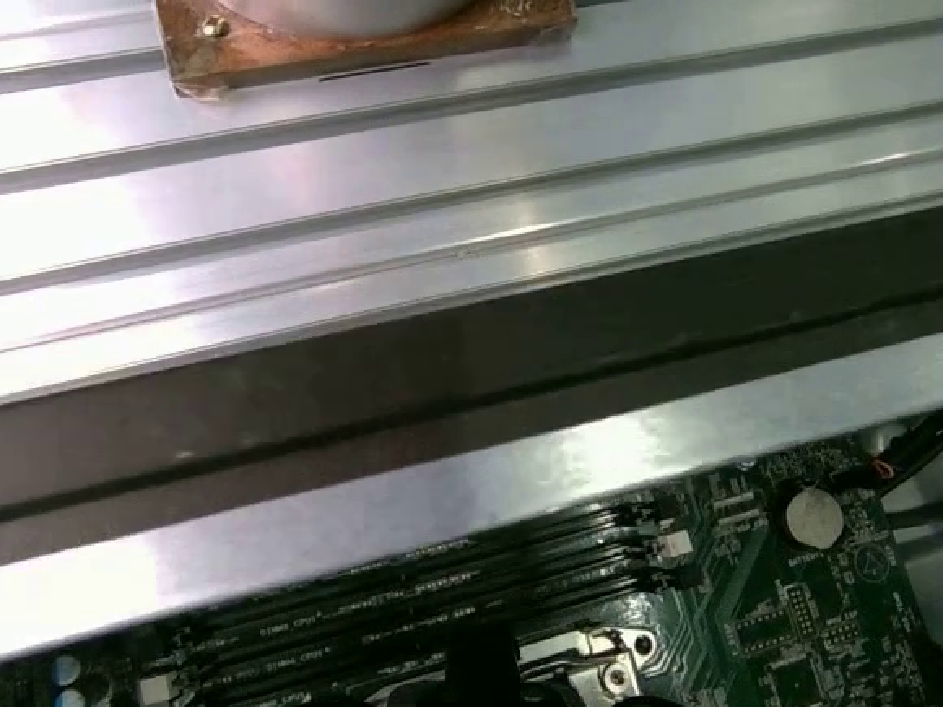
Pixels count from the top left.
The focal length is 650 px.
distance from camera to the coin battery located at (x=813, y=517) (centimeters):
20.8
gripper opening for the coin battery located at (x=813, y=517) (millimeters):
20
